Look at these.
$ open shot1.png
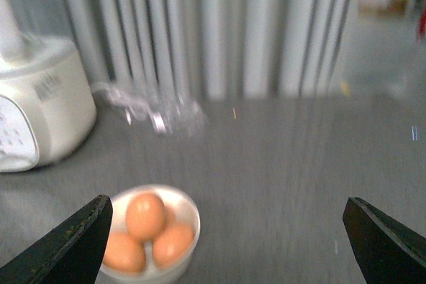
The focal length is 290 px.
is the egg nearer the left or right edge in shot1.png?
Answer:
left
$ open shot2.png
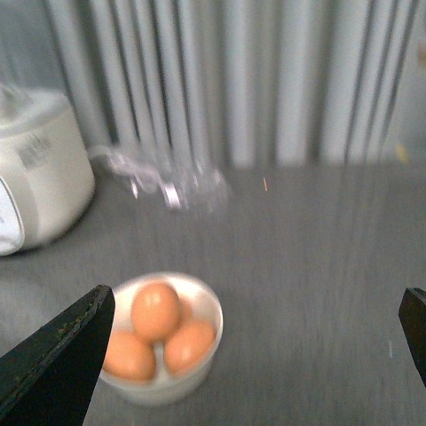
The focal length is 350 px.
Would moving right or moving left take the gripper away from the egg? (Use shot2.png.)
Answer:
right
